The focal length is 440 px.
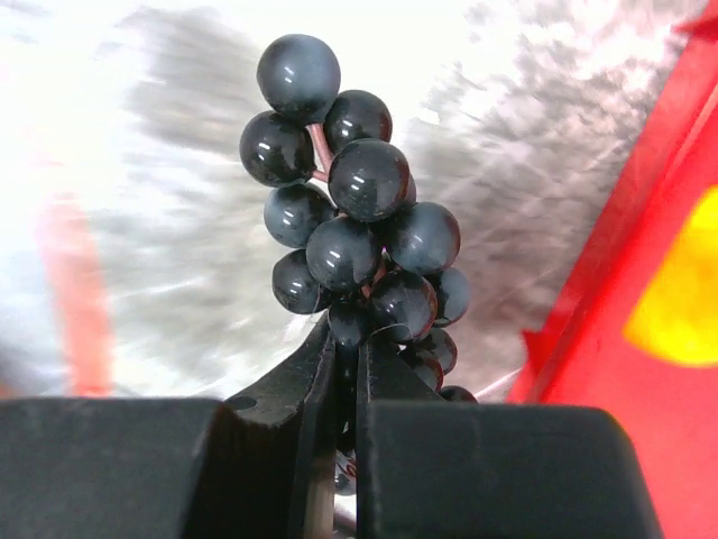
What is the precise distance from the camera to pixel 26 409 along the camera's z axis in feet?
0.110

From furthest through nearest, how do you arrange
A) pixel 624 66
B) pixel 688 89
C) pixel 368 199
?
pixel 624 66 > pixel 688 89 > pixel 368 199

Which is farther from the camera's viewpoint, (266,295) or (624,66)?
(266,295)

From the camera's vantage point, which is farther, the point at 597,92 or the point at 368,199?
the point at 597,92

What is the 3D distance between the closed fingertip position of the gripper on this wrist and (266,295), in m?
0.120

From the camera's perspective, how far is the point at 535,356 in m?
0.223

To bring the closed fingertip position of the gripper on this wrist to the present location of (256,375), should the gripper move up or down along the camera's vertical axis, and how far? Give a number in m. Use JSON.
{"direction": "down", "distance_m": 0.050}

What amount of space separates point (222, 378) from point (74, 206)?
13.5 centimetres

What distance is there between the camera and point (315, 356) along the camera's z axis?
10.2 centimetres

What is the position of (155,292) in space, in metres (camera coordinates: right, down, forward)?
(-0.129, 0.015, 0.266)

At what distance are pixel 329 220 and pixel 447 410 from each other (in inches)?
3.13

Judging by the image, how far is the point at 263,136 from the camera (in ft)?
0.334

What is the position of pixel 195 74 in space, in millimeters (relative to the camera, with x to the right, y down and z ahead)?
(-85, -96, 217)

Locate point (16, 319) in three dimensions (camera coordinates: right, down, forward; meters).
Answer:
(-0.234, 0.035, 0.290)

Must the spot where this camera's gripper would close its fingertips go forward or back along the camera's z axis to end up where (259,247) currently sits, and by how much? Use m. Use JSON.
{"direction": "forward", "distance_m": 0.097}

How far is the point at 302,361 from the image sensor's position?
9.9 centimetres

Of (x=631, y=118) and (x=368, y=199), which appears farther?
(x=631, y=118)

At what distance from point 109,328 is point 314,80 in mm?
254

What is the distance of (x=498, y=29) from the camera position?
192 millimetres

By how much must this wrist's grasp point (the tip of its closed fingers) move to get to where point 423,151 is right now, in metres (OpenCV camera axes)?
(0.032, -0.075, 0.066)

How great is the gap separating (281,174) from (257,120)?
0.53 inches

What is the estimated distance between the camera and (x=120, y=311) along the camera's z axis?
275 mm

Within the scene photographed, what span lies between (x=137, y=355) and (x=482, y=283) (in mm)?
223

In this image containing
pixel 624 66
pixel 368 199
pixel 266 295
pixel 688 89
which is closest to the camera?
pixel 368 199

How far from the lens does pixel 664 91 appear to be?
0.617 ft

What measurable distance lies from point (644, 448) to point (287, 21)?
0.294 metres

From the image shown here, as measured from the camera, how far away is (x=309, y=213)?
0.113 metres
